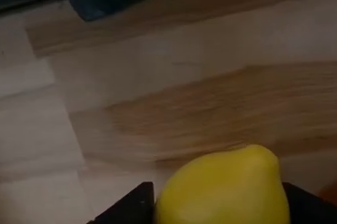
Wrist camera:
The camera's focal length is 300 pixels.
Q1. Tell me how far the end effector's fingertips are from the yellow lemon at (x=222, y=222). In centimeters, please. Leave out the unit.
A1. 3

